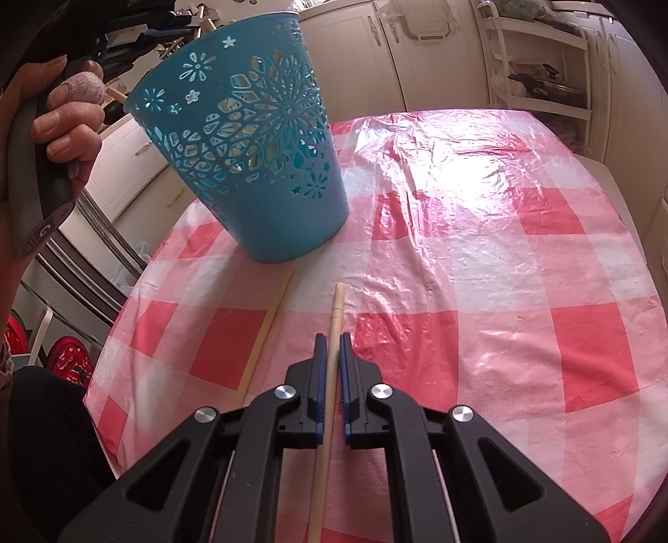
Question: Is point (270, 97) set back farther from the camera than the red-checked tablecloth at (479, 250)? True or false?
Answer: False.

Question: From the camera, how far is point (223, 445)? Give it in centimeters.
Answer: 6

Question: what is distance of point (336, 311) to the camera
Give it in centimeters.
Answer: 15

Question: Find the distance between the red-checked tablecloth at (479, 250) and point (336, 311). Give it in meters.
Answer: 0.10

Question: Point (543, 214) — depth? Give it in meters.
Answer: 0.14

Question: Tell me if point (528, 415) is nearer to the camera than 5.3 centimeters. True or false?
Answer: False.

